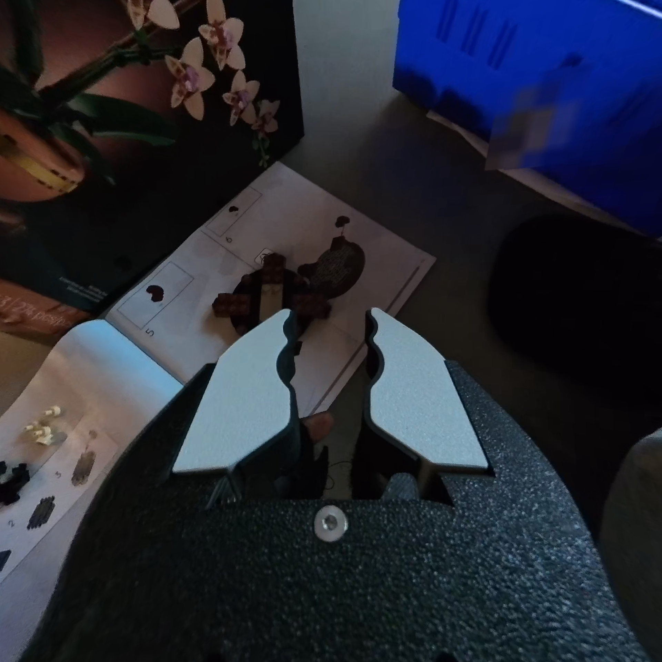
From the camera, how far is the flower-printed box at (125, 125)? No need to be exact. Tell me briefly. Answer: Roughly 6 inches.
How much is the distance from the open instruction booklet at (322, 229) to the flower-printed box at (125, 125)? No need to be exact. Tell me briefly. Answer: Roughly 5 inches.
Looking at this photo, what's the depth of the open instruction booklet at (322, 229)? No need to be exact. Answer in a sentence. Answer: I'd say 9 inches.
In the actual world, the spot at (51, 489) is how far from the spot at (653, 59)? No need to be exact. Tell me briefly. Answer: Roughly 17 inches in a straight line.
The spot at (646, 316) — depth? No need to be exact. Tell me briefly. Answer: Looks like 8 inches.
